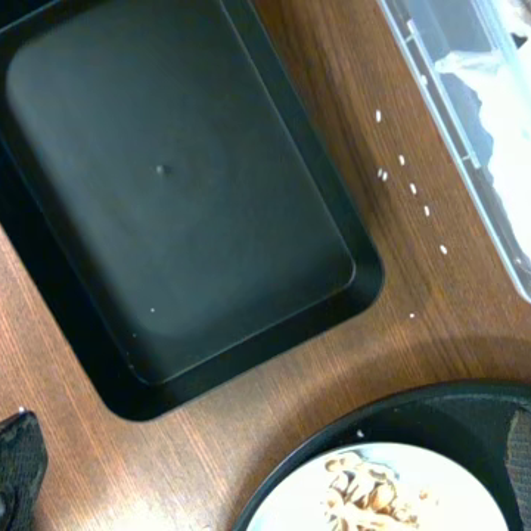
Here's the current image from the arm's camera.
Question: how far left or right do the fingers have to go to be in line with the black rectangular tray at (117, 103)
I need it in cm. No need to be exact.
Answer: Left by 10 cm.

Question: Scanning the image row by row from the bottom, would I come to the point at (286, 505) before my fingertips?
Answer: Yes.

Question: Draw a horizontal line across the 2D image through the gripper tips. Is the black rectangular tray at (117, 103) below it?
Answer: No.

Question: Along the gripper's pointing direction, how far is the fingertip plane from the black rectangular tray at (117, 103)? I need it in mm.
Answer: Approximately 252 mm.

